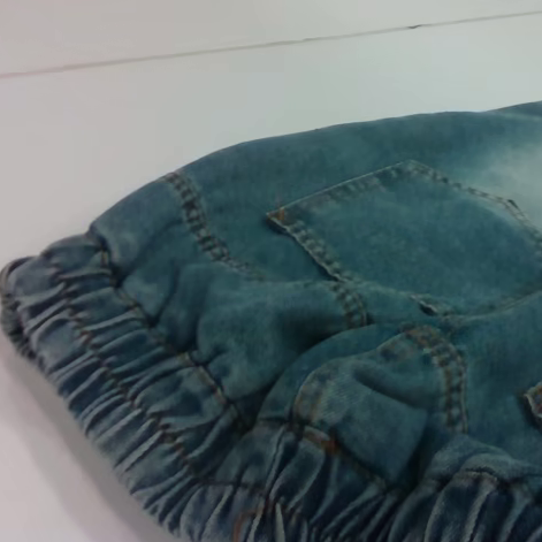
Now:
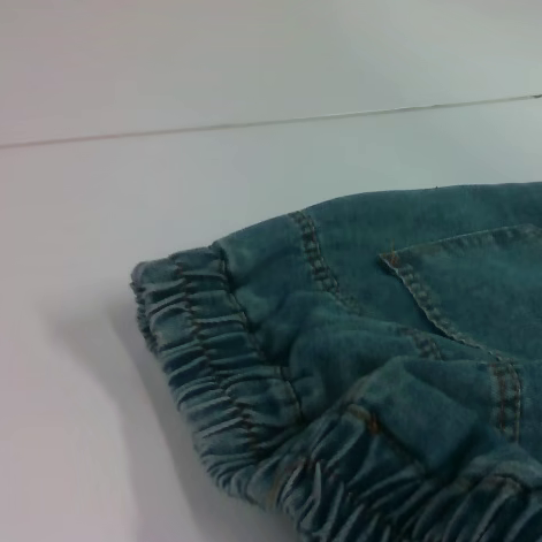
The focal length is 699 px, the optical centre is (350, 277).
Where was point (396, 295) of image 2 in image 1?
[289, 252]
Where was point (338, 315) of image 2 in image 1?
[233, 282]
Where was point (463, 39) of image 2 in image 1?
out of view
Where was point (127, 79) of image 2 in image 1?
out of view
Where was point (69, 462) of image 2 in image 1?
out of view
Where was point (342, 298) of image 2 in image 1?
[234, 263]
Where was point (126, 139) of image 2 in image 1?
out of view
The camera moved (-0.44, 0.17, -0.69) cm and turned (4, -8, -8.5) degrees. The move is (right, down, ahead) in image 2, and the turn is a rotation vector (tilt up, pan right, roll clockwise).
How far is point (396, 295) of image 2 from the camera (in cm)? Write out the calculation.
Same point in image 1: (289, 252)
Lens distortion: small
With the camera's turn undone = (289, 252) rotated by (-4, 8, 8.5) degrees = (387, 299)
Disparity in x = 387 - 396 = -9 px, too small to triangulate
Depth by eye ~ 36.7 cm
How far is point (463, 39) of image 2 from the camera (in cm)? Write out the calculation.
Same point in image 1: out of view, so can't triangulate
Depth by eye ~ 67.7 cm
